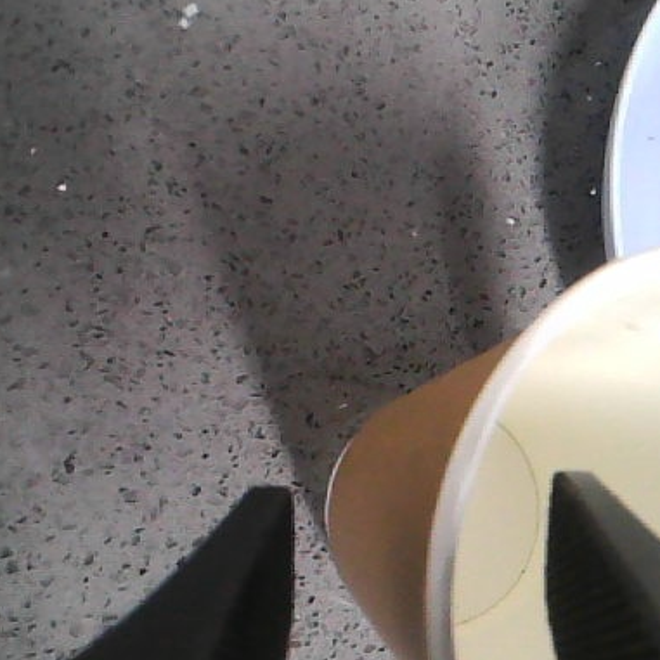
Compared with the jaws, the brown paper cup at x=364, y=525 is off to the left.
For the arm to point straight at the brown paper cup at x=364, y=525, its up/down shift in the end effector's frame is 0.9 inches down.
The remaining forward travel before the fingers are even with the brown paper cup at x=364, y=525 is 1.4 inches.
